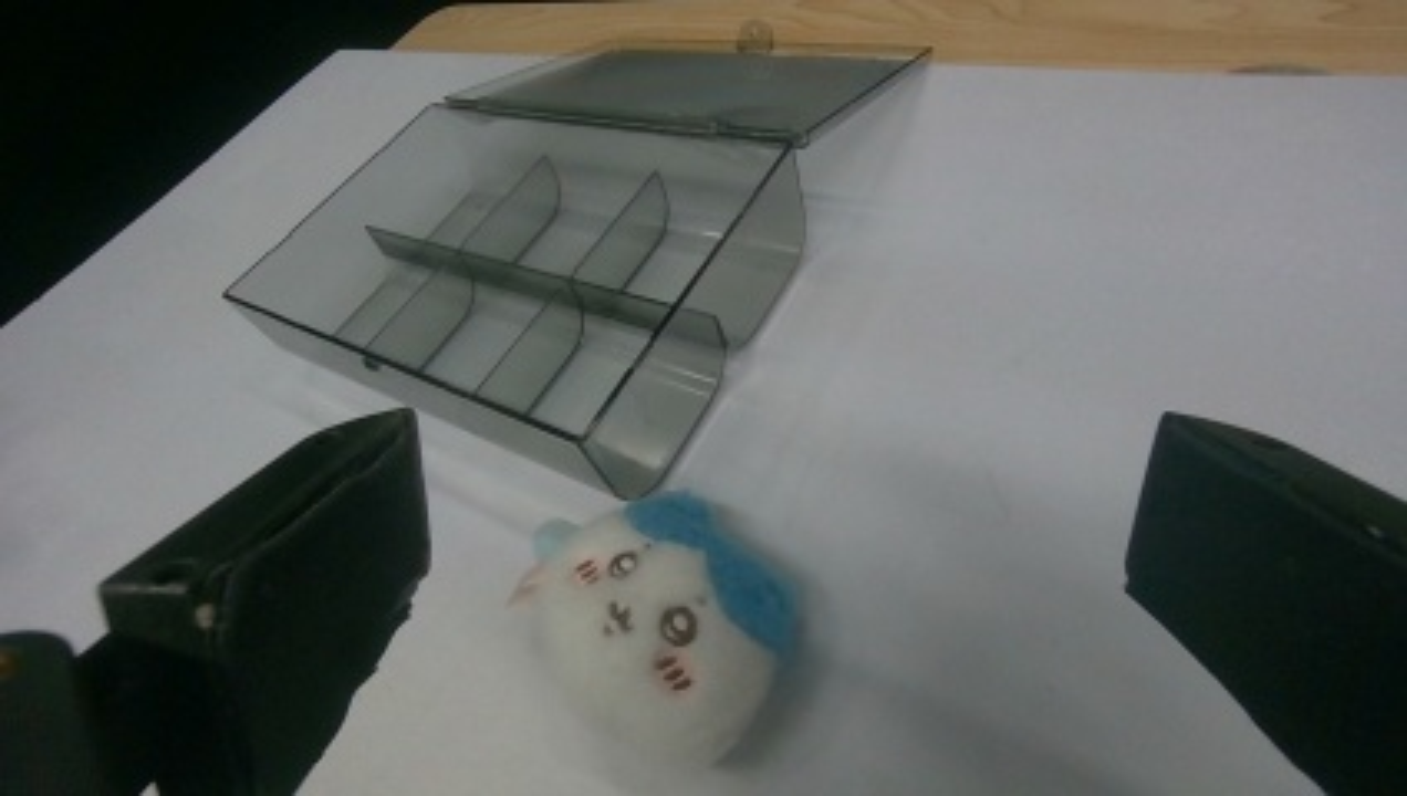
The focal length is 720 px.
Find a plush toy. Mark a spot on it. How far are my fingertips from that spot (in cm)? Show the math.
Where the fingertips would meet: at (759, 439), depth ≈ 11.2 cm
Plush toy: at (662, 608), depth ≈ 16.1 cm
Forward = object depth - fingertip depth = 16.1 - 11.2 = 4.9 cm
Right of the fingertips ≈ -1.8 cm
Down from the fingertips ≈ 4.1 cm
Straight-line distance = sqrt(forward^2 + right^2 + down^2) = sqrt(4.9^2 + (-1.8)^2 + 4.1^2) = 6.6 cm
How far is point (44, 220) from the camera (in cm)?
45.7
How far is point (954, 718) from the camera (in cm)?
16.3
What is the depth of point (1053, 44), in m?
0.316
